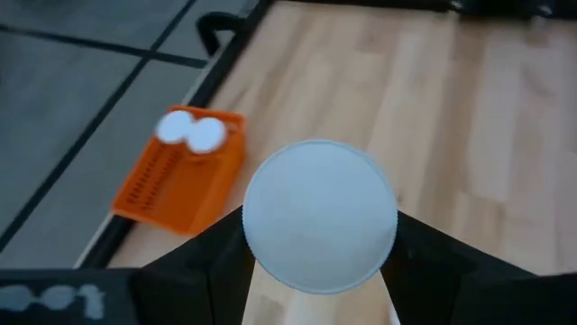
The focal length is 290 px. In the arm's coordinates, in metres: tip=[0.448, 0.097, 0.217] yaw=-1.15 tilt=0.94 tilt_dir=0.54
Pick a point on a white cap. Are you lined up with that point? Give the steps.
White cap: at (319, 208)
Where the gripper would land if lowered straight down: (317, 216)
Offset right in the image ≈ 0.003 m
Offset up in the image ≈ -0.009 m, ignoring height (the point only appears above the landing spot because of the viewpoint)
Image right, in the arm's axes = (cos(yaw), sin(yaw)) = (cos(-1.15), sin(-1.15)) = (0.408, -0.913)
Image up, in the arm's axes = (-sin(yaw), cos(yaw)) = (0.913, 0.408)
Move = offset right × image right + offset up × image up = 0.003 × (0.408, -0.913) + (-0.009) × (0.913, 0.408) = (-0.007, -0.006) m
New position = tip + move = (0.448, 0.097) + (-0.007, -0.006) = (0.441, 0.091) m
Distance to move = √((-0.007)² + (-0.006)²) = 0.009 m
Lined up (within 0.02 m)? 0.009 < 0.02, so yes
